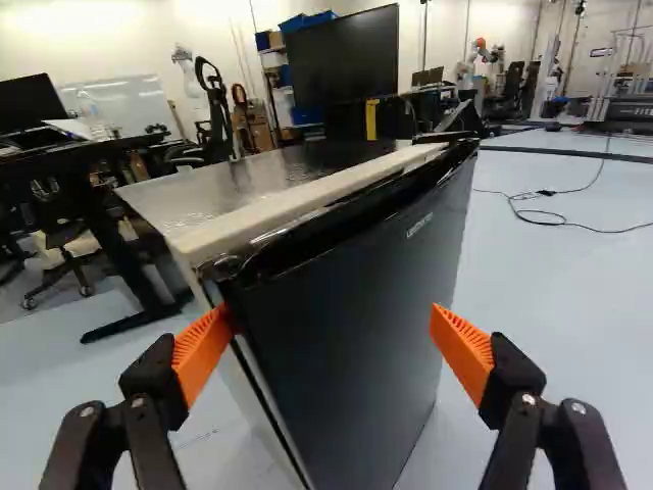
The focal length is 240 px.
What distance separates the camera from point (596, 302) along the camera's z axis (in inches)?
43.42

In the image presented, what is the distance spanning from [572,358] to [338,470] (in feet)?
3.32

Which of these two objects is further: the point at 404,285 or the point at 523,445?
the point at 404,285

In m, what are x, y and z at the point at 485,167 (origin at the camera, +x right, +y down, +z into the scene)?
(1.931, -1.142, 3.146)

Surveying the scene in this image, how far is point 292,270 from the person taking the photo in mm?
190

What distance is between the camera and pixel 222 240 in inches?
7.05

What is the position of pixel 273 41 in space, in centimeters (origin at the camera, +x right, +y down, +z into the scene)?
(-105.8, -362.2, 404.8)

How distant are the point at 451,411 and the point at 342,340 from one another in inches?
28.71

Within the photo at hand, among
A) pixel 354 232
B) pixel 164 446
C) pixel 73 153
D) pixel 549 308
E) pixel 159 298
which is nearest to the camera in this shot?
pixel 164 446

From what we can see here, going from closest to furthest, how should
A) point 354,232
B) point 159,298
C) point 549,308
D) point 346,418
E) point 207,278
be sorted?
point 207,278, point 354,232, point 346,418, point 549,308, point 159,298

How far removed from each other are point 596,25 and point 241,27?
8.15 metres

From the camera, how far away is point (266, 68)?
170.86 inches

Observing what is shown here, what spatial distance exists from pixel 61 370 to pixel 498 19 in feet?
33.45

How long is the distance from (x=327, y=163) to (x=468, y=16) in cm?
898.4

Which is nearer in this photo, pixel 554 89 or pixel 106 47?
pixel 106 47

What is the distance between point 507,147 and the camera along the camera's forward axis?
3.91 meters

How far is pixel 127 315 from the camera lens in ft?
4.47

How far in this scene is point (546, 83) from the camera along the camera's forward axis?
6177 mm

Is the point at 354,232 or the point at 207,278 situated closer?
the point at 207,278

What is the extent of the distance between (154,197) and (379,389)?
415mm

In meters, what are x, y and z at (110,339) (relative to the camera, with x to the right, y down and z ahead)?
(-1.147, 0.425, 1.216)

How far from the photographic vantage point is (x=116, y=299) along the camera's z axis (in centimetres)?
152.4

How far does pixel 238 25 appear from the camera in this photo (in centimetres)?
413.5
